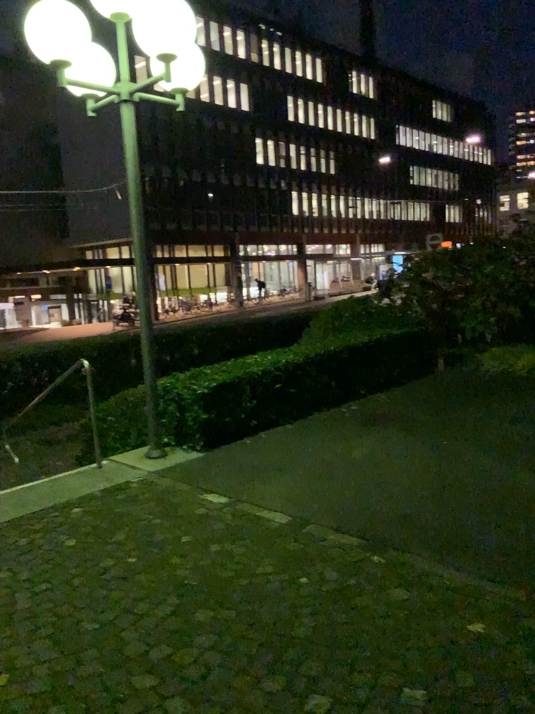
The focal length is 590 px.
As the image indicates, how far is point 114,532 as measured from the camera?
3.81 metres

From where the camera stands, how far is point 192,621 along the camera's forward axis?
2.71 meters

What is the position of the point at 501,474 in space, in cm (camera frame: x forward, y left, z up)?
(445, -176, -93)

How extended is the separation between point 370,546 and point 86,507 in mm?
2101

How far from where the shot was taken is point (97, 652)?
2.54 m

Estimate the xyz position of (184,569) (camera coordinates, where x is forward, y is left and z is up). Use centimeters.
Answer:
(325, 45, -120)

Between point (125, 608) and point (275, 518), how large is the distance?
1.25m

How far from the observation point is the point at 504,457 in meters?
4.85

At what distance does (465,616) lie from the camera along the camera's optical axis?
2.60m

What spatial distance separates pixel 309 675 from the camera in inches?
90.2

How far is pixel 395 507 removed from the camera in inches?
155

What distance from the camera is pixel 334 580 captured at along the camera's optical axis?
3.01 meters

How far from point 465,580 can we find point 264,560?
1054 mm

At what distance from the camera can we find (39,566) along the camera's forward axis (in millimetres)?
3414

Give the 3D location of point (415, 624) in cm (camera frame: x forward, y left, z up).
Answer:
(256, -64, -119)
